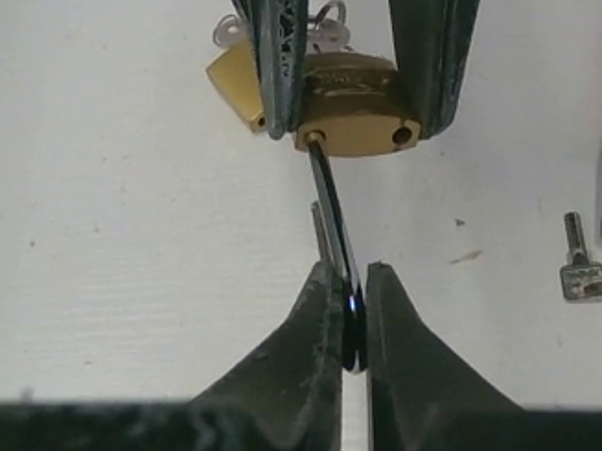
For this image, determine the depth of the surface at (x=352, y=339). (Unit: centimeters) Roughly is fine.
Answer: approximately 12 centimeters
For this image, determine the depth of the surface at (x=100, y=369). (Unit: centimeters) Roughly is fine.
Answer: approximately 31 centimeters
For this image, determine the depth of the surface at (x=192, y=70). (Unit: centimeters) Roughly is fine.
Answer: approximately 36 centimeters
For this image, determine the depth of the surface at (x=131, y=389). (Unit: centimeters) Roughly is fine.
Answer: approximately 30 centimeters
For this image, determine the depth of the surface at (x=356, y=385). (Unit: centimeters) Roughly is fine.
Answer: approximately 12 centimeters
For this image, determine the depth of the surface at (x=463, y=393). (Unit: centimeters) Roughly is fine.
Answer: approximately 8 centimeters
